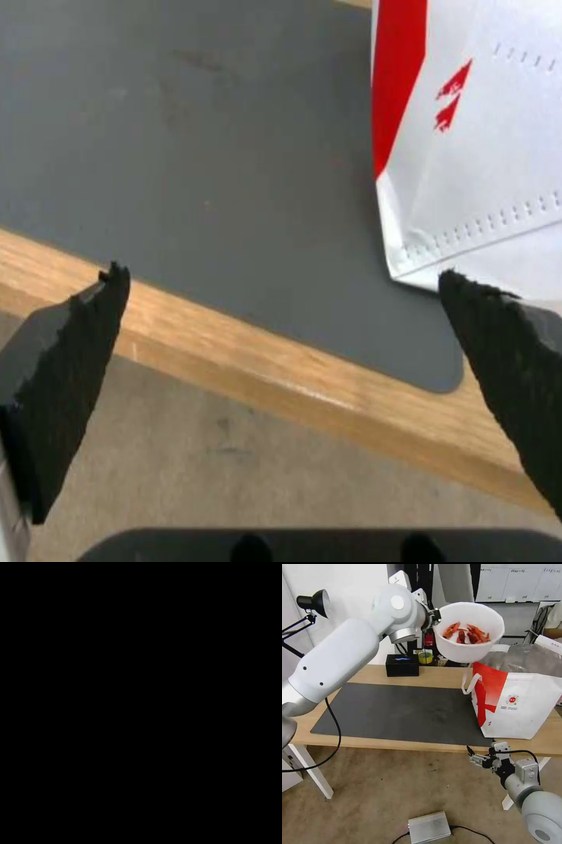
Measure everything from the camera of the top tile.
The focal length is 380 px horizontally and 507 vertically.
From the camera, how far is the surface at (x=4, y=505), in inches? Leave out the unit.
2.3
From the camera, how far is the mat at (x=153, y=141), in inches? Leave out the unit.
11.0
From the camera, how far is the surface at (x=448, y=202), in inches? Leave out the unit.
7.6
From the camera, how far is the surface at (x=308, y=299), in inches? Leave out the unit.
8.5
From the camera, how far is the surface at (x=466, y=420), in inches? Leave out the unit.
7.6
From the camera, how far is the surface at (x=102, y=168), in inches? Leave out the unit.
10.2
